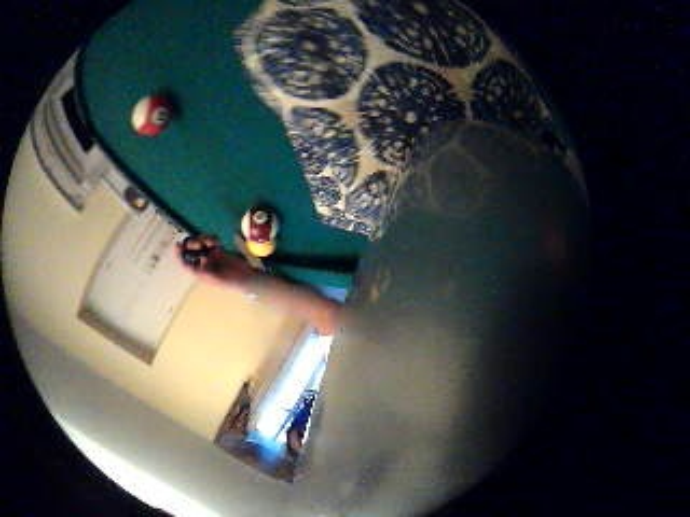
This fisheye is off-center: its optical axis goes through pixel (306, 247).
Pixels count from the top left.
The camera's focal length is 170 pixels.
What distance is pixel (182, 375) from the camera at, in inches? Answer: 67.2 inches
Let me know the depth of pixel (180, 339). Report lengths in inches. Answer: 74.2 inches
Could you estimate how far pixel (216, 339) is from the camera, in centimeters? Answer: 210.0 centimeters
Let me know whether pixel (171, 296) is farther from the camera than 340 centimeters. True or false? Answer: False
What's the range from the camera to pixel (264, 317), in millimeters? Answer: 2457 millimeters
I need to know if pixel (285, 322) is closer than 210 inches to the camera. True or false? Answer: True
